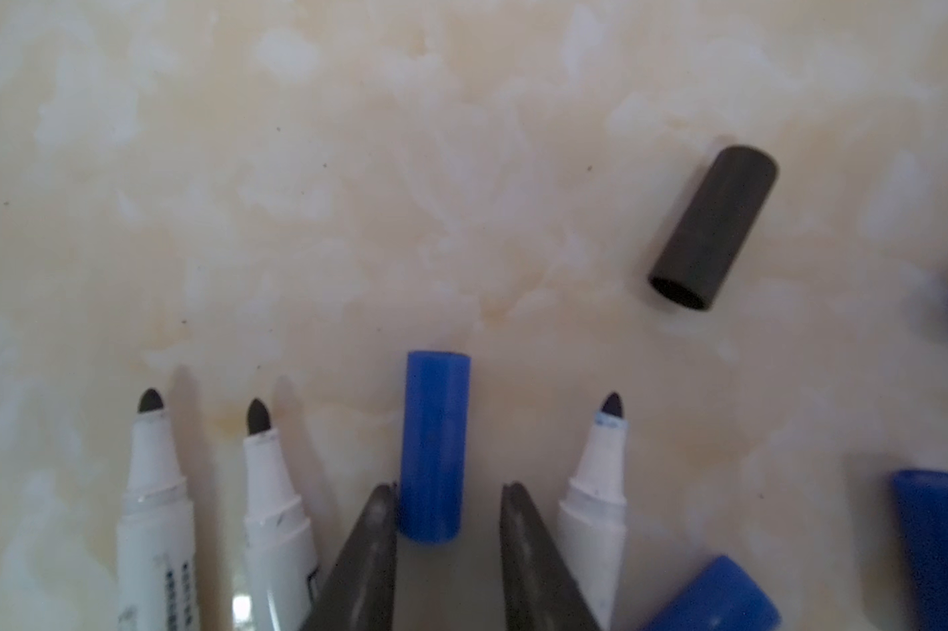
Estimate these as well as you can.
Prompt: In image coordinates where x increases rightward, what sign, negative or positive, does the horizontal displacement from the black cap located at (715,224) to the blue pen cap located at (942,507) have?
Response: positive

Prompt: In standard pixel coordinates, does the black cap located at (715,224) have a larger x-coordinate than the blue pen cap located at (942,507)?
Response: no

